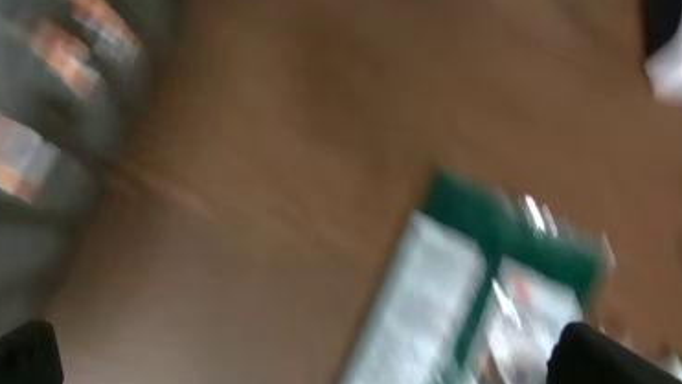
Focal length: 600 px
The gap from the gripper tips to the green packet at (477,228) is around 0.36 m.
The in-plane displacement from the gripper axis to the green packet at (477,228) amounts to 0.13 m to the right and 0.17 m down.
